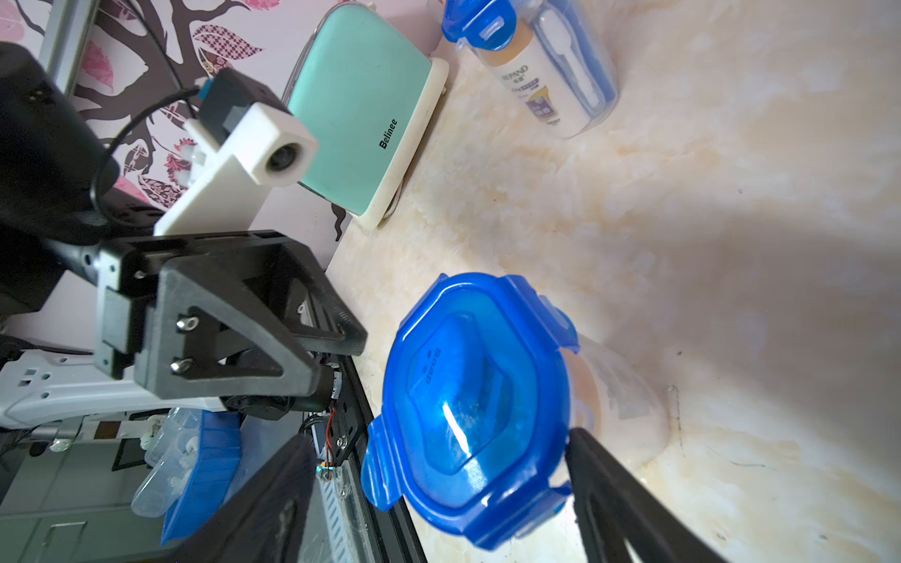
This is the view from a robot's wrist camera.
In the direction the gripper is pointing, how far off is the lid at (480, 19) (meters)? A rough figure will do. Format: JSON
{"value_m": 0.19}
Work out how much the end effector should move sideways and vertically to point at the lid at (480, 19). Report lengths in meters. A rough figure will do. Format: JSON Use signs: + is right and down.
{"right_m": 0.03, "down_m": -0.13}
